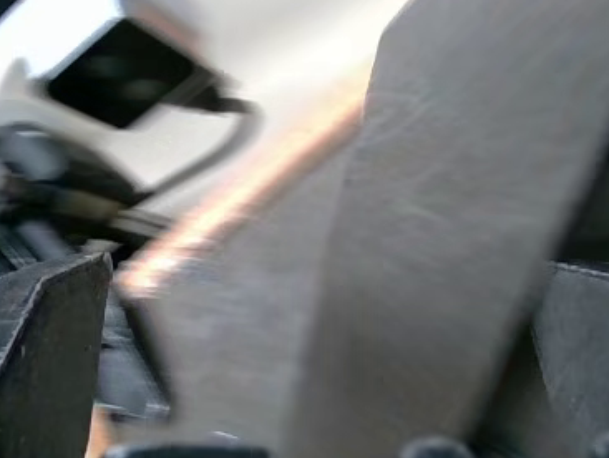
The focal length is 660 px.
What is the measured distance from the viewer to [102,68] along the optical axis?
17.8cm

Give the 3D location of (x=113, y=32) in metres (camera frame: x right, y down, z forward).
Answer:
(-0.050, -0.052, 0.172)

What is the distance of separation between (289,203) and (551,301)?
52 millimetres

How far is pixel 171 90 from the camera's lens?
0.189 m

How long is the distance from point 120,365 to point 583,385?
0.094 m

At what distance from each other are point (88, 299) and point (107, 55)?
0.341 ft

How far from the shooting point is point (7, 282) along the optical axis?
0.267 ft

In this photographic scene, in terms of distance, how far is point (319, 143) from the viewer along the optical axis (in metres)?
0.126

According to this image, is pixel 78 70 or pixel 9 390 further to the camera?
pixel 78 70

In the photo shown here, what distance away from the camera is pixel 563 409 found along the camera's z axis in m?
0.092

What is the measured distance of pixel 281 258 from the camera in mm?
131

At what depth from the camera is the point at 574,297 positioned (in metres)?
0.093

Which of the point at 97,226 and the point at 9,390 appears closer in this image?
the point at 9,390

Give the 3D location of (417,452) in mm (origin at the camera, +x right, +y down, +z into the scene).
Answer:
(10, 20, 57)

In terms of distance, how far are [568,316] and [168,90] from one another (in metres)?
0.132

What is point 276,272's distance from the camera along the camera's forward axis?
0.432 ft
